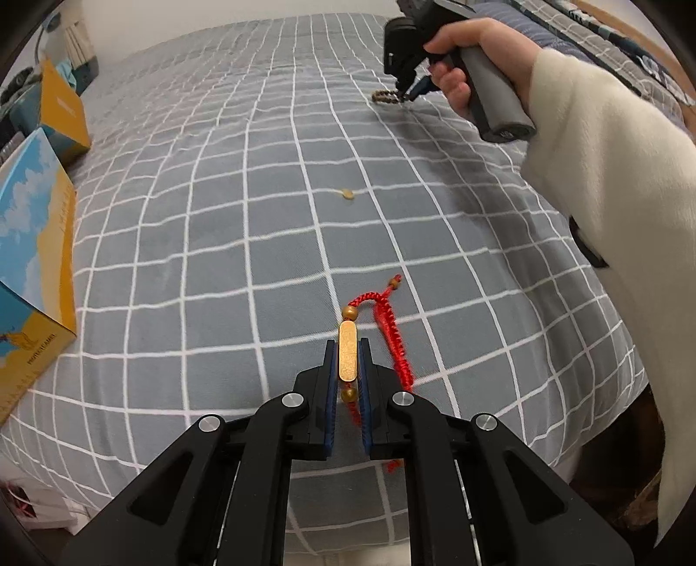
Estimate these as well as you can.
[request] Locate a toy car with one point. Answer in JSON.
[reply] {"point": null}
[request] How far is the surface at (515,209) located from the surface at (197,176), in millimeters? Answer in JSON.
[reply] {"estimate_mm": 304}
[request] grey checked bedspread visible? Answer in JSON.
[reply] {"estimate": true}
